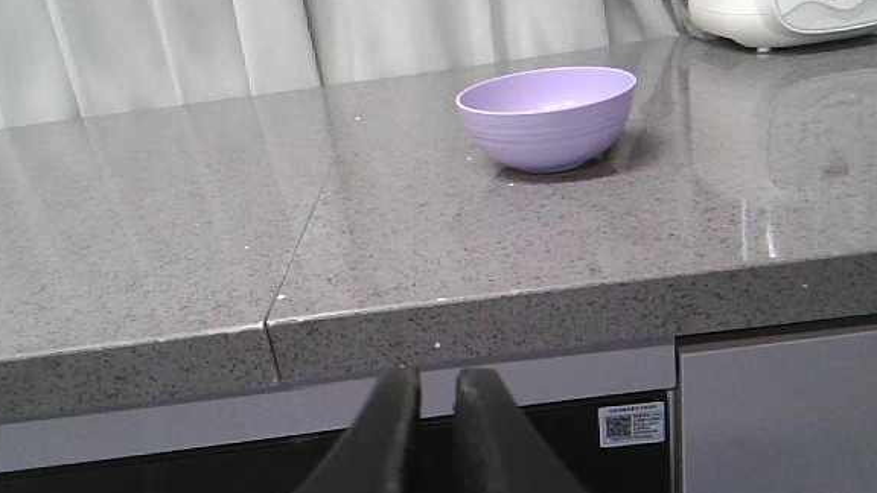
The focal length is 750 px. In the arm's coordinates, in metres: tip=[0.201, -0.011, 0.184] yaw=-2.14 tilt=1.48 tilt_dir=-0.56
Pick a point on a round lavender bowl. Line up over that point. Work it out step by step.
Round lavender bowl: at (550, 119)
Spot straight below the gripper: (438, 424)
Offset right in the image ≈ 0.075 m
Offset up in the image ≈ 0.396 m
Image right, in the arm's axes = (cos(yaw), sin(yaw)) = (cos(-2.14), sin(-2.14)) = (-0.539, -0.842)
Image up, in the arm's axes = (-sin(yaw), cos(yaw)) = (0.842, -0.539)
Move = offset right × image right + offset up × image up = 0.075 × (-0.539, -0.842) + 0.396 × (0.842, -0.539) = (0.293, -0.277) m
New position = tip + move = (0.201, -0.011) + (0.293, -0.277) = (0.494, -0.288) m
Distance to move = √(0.293² + (-0.277)²) = 0.403 m
Already lined up (within 0.02 m)? 0.403 ≥ 0.02, so no
